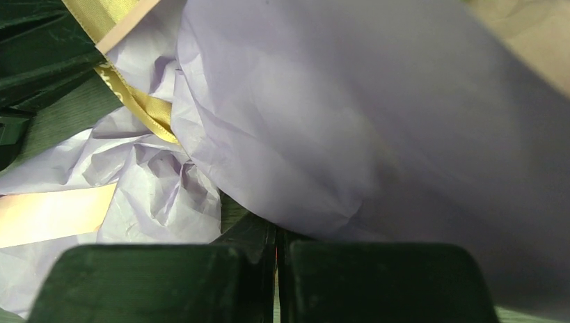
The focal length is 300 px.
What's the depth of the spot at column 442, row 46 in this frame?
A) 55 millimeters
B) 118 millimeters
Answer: B) 118 millimeters
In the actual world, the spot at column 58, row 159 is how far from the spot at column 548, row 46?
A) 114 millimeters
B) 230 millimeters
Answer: B) 230 millimeters
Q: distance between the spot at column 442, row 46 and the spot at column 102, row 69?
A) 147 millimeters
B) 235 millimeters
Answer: A) 147 millimeters
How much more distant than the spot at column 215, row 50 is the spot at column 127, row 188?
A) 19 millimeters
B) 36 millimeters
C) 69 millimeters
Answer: B) 36 millimeters
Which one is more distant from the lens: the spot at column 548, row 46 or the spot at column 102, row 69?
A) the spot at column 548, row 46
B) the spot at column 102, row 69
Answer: B) the spot at column 102, row 69
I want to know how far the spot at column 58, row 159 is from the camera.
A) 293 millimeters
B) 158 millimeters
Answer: B) 158 millimeters
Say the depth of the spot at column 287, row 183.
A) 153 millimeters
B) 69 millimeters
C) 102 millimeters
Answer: C) 102 millimeters
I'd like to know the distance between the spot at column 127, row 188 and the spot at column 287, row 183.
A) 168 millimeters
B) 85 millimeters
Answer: B) 85 millimeters
